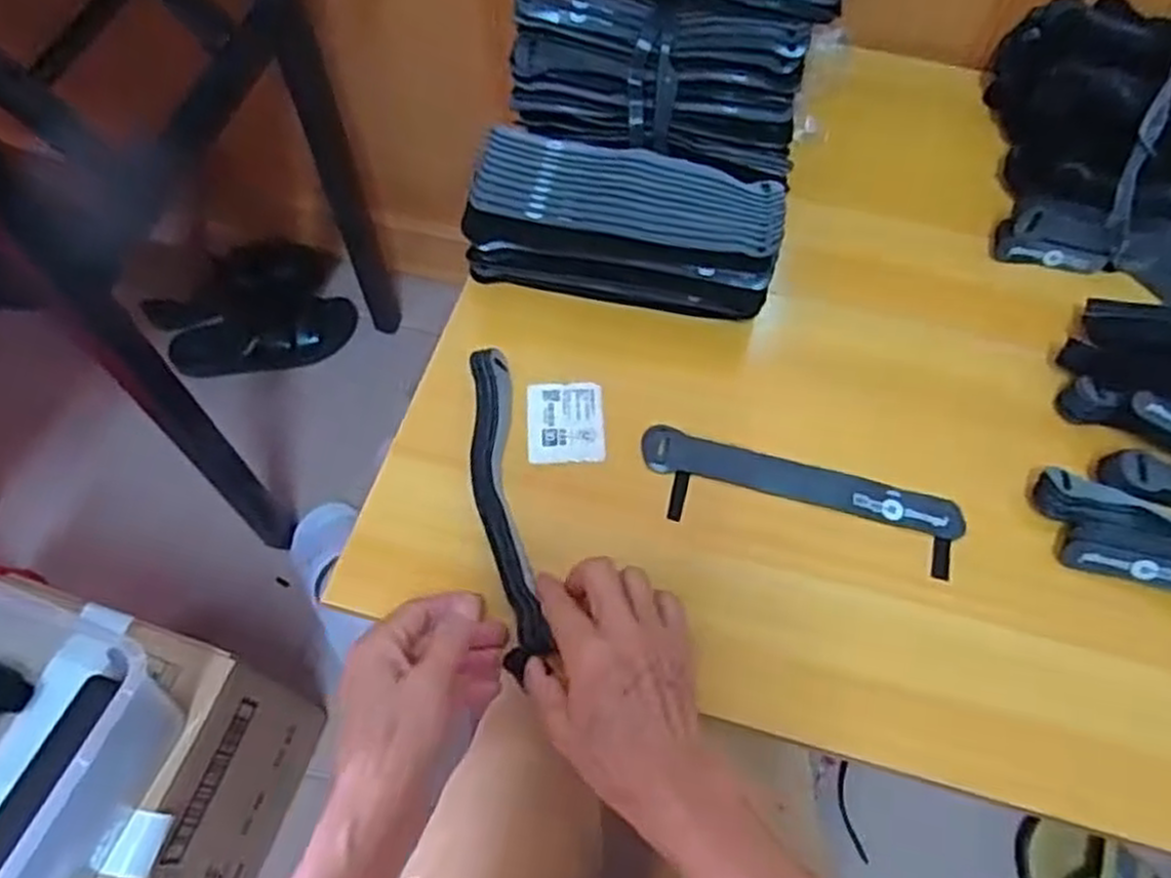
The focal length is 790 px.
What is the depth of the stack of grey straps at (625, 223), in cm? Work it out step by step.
Endpoints: (466, 200), (778, 256)
True span ≈ 21.8 cm
Span in the image = √((778 - 466)² + (256 - 200)²) = 317 px
Distance from the camera = focal length · true span / span in the image = 790 · 21.8 / 317 = 54.3 cm
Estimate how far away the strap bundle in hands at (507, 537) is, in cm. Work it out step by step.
Endpoints: (473, 351), (526, 665)
True span ≈ 19.0 cm
Span in the image = √((526 - 473)² + (665 - 351)²) = 318 px
Distance from the camera = focal length · true span / span in the image = 790 · 19.0 / 318 = 47.2 cm
